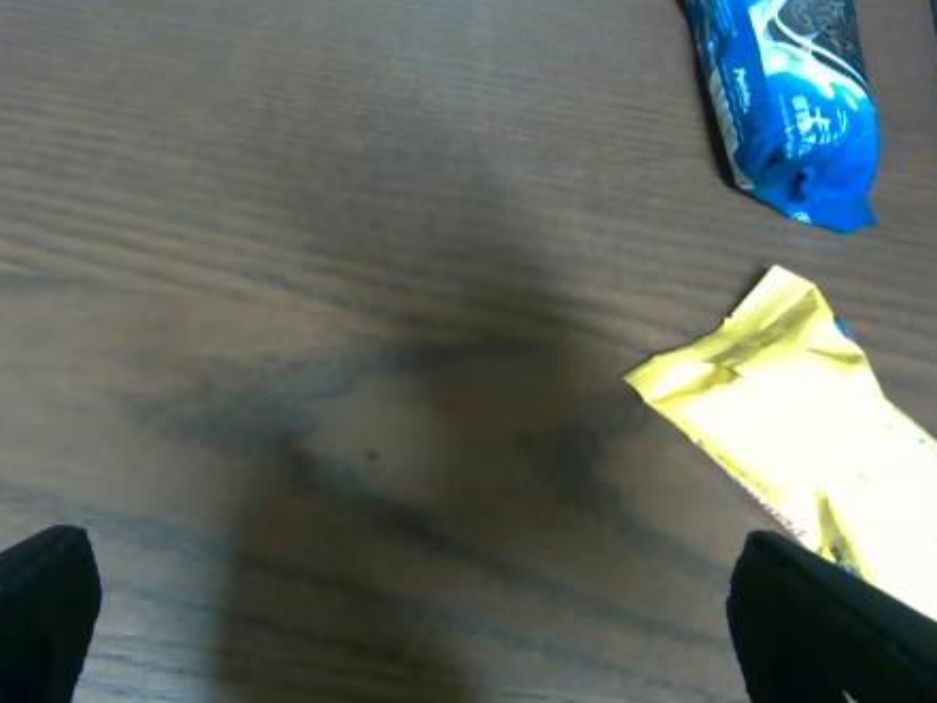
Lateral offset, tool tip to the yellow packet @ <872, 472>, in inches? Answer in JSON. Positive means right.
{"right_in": 5}
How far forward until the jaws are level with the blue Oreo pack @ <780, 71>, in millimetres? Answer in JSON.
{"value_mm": 156}
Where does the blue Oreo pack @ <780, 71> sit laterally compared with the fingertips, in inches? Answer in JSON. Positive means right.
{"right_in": 5}
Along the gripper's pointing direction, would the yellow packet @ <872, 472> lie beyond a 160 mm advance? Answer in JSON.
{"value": false}
